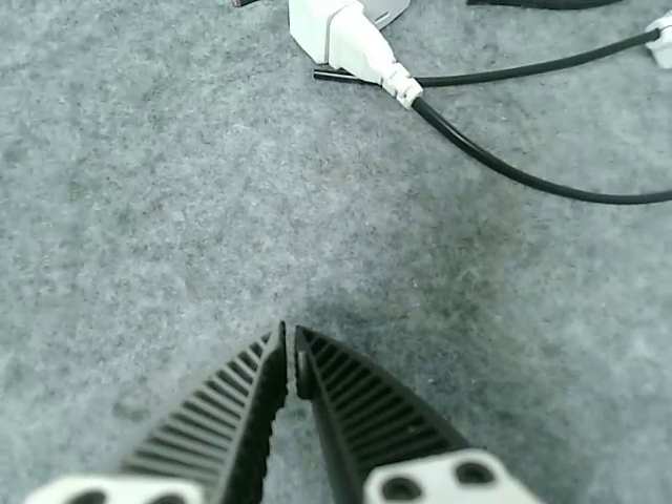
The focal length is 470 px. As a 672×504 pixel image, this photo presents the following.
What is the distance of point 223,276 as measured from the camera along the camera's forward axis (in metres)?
0.151

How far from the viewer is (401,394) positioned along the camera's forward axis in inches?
3.87

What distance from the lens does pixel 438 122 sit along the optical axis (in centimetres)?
15.6

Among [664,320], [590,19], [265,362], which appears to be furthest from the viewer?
[590,19]

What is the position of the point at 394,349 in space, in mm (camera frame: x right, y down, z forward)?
(19, 29, 146)

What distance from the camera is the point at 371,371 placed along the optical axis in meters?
0.107

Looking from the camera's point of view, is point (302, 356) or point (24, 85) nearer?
point (302, 356)

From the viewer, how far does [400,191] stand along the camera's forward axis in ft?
0.513

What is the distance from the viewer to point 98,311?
149mm

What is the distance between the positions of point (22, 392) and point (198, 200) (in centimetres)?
7.9

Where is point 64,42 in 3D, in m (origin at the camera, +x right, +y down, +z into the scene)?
(-0.096, -0.075, 0.169)

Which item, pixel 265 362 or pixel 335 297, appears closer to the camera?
pixel 265 362

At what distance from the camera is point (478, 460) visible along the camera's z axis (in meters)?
0.075

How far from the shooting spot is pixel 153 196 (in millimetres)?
157

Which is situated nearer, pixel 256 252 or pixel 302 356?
pixel 302 356

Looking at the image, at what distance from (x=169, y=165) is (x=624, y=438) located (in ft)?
0.541

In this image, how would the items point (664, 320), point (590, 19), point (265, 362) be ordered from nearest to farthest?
1. point (265, 362)
2. point (664, 320)
3. point (590, 19)

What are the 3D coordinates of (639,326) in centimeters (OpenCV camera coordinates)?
(9.4, 2.2, 14.6)

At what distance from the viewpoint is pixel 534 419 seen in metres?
0.141

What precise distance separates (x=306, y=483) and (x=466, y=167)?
4.35 inches

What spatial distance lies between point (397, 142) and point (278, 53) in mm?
53

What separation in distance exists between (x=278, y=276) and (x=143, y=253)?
0.145 feet

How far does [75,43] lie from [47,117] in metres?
0.029
